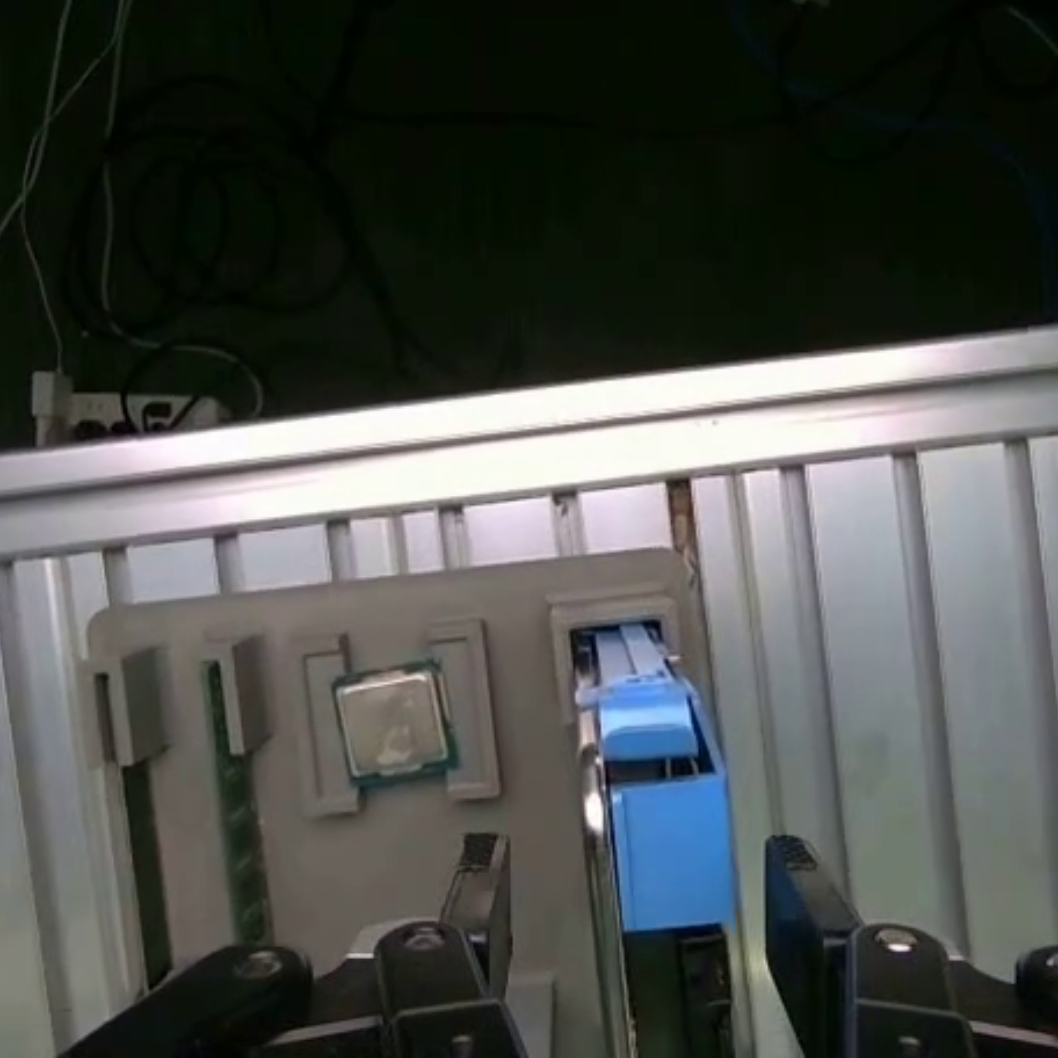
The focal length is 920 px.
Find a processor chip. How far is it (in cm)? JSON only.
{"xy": [393, 722], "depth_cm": 30.2}
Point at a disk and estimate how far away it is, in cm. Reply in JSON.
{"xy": [657, 792], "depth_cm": 16.3}
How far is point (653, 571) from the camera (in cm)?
31.5
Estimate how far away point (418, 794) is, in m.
0.313
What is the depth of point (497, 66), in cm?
114.7
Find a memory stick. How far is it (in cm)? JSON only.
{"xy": [240, 836], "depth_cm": 29.7}
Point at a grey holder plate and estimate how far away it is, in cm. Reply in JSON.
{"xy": [516, 618], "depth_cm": 31.3}
